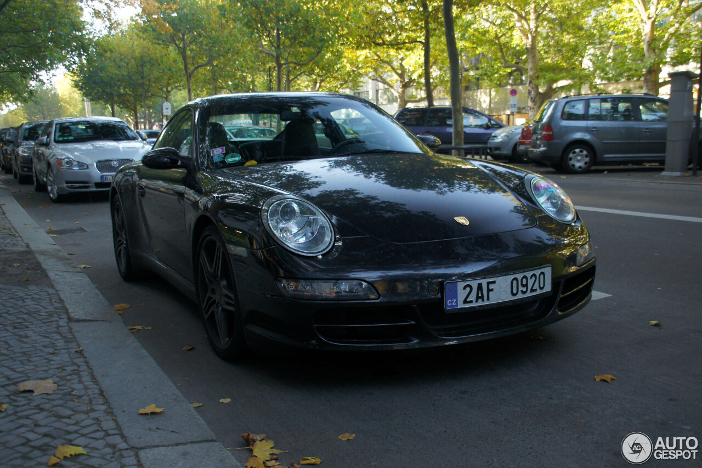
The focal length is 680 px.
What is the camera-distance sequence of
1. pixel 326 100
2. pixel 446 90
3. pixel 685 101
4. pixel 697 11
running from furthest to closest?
pixel 446 90 > pixel 697 11 > pixel 685 101 > pixel 326 100

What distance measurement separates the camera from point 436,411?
9.23ft

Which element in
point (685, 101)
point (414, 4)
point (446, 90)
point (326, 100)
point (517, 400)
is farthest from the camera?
point (446, 90)

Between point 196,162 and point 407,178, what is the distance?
132 cm

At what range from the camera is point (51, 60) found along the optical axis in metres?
33.9

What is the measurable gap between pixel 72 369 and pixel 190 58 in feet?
138

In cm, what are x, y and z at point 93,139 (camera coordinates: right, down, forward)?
(-518, -190, 1359)

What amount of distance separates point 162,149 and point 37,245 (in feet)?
12.1

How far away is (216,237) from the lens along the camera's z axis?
135 inches

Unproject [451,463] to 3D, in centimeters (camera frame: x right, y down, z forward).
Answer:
(35, 80, 237)

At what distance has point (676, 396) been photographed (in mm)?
2834

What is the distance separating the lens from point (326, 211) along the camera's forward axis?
10.4 feet

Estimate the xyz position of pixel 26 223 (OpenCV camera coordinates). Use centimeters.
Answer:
(-432, -14, 900)

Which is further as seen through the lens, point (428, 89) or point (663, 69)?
point (663, 69)

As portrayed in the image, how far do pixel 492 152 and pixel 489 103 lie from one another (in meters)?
31.3

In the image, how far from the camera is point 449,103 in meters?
56.3

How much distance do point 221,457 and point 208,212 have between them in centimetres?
145

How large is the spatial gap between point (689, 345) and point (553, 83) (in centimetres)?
3621

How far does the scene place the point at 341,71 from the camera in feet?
159

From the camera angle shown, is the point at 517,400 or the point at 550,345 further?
the point at 550,345

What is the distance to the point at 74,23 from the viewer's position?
101 ft

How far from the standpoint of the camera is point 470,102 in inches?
2005
